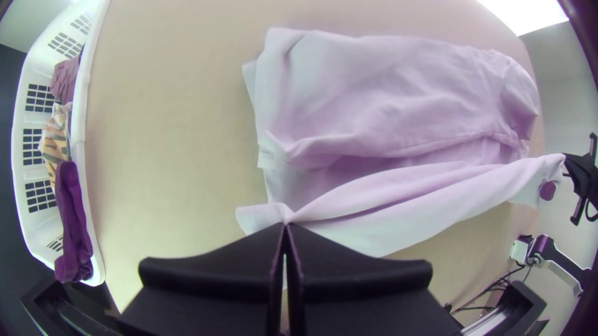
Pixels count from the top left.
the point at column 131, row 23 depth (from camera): 19 cm
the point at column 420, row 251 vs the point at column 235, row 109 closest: the point at column 235, row 109
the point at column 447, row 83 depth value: 22 cm
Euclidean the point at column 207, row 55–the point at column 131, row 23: 15 cm
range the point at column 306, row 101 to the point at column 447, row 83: 21 cm
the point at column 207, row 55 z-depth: 21 cm
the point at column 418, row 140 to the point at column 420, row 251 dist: 16 cm
